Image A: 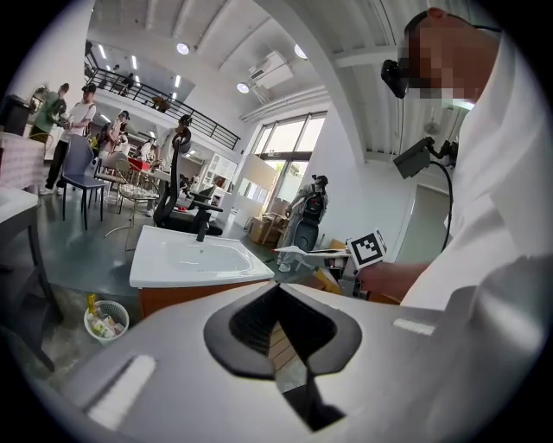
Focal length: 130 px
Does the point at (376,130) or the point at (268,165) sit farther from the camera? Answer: Of the point at (376,130) and the point at (268,165), the one farther from the camera is the point at (268,165).
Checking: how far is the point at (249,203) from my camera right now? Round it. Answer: The distance between the camera and the point at (249,203) comes out to 3.6 m.
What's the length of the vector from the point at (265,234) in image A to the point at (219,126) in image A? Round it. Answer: The straight-line distance between the point at (265,234) in image A and the point at (219,126) in image A is 5.6 m.
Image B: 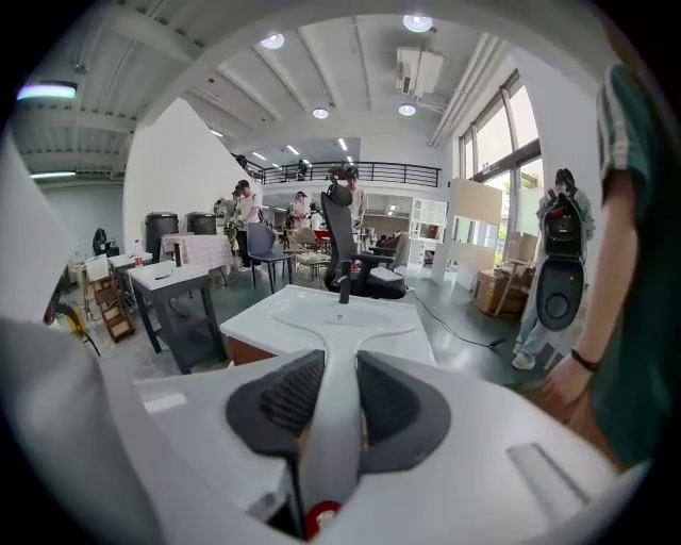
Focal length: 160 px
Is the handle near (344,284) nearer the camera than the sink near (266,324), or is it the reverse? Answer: For the handle near (344,284) versus the sink near (266,324), closer to the camera is the sink.
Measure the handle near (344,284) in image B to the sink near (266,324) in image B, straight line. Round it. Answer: The distance from the handle near (344,284) in image B to the sink near (266,324) in image B is 0.3 m.
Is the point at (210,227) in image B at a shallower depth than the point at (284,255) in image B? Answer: no
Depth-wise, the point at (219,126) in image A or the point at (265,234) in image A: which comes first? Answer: From the camera's viewpoint, the closer of the point at (219,126) in image A and the point at (265,234) in image A is the point at (265,234) in image A.
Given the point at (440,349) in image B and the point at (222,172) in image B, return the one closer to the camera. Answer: Between the point at (440,349) in image B and the point at (222,172) in image B, the one more in the foreground is the point at (440,349) in image B.
